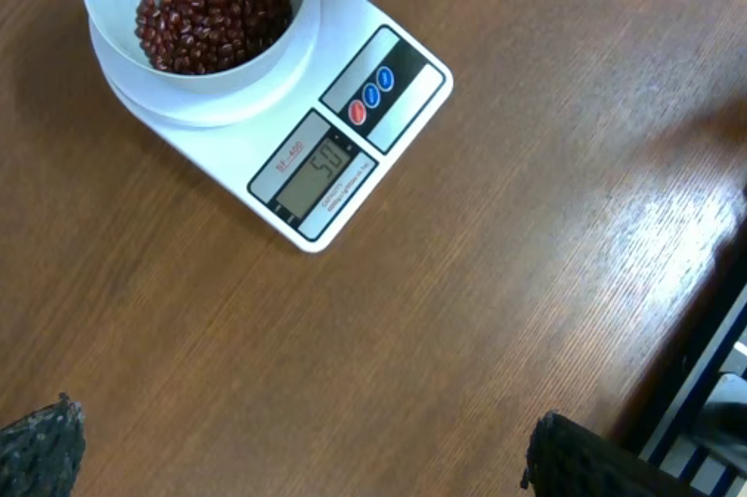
the scale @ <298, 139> position wrt fingertips: left: 10 millimeters, up: 11 millimeters, forward: 236 millimeters
the bowl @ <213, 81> offset left or right of the fingertips: left: 52 millimeters
distance, fingertips to the display @ <328, 161>: 232 millimeters
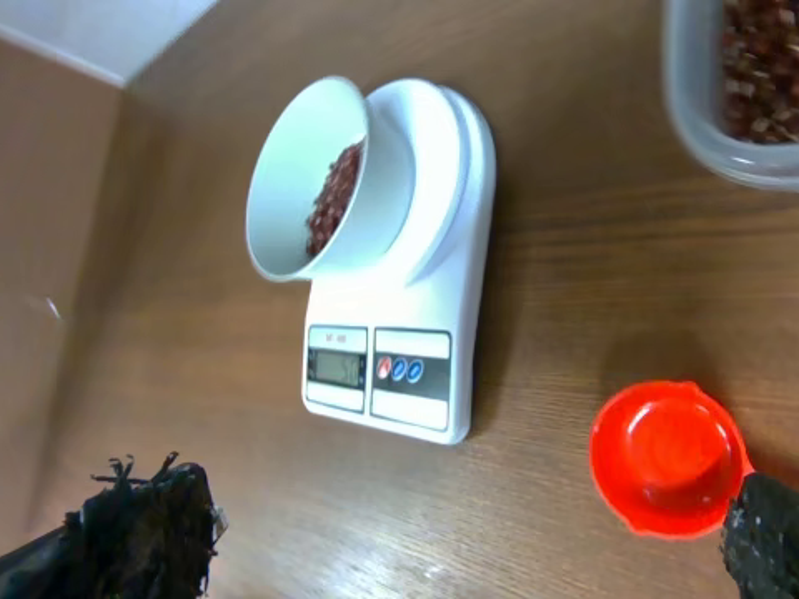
the bowl @ <328, 122> position wrt fingertips: left: 97 millimeters, up: 31 millimeters, forward: 286 millimeters
the scale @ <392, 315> offset left or right of the fingertips: left: 54 millimeters
distance, fingertips to the display: 286 millimeters
